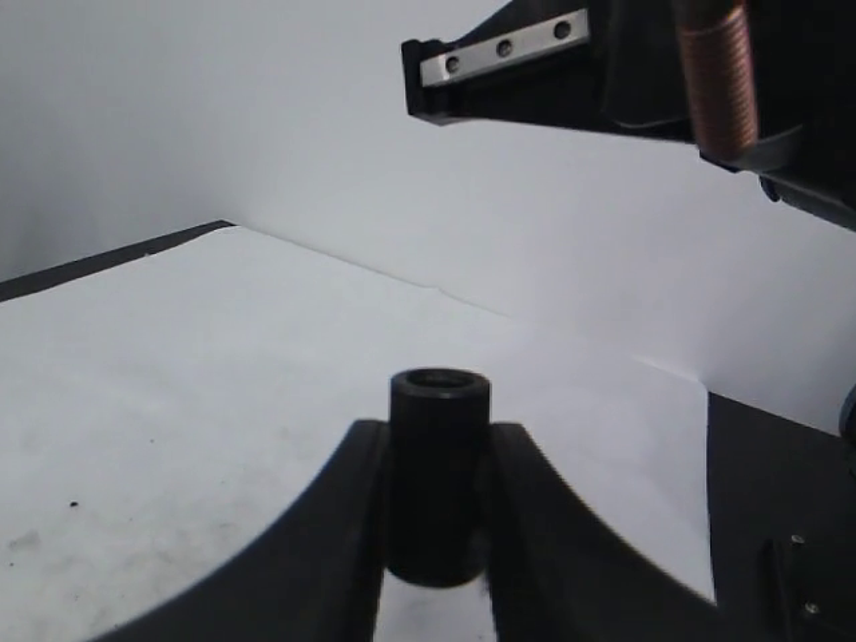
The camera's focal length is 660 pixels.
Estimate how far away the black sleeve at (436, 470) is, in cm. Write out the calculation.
Physical size ≈ 3.7 cm
Edges: (432, 586), (441, 368)
Apparent size = √((441 − 432)² + (586 − 368)²) = 218 px
Depth = focal length × physical size / apparent size = 660 × 3.7 / 218 = 11.2 cm
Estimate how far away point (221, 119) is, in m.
0.808
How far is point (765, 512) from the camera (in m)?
0.508
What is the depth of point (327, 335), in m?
0.626
